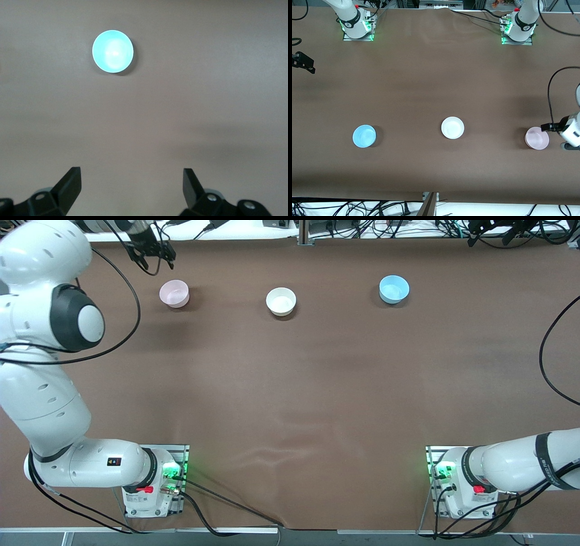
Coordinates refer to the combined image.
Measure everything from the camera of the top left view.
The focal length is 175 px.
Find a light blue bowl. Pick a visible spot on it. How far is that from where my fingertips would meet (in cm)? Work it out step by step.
Where the fingertips would meet: at (133, 172), depth ≈ 16.4 cm
Light blue bowl: at (112, 51), depth ≈ 53.5 cm
Forward = object depth − fingertip depth = 53.5 − 16.4 = 37.1 cm
Right of the fingertips ≈ -8.9 cm
Down from the fingertips ≈ -23.7 cm
Straight-line distance = √(forward² + right² + down²) = √(37.1² + (-8.9)² + (-23.7)²) = 44.9 cm
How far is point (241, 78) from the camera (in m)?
0.55
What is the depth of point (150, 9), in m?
0.52
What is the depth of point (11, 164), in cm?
60.9
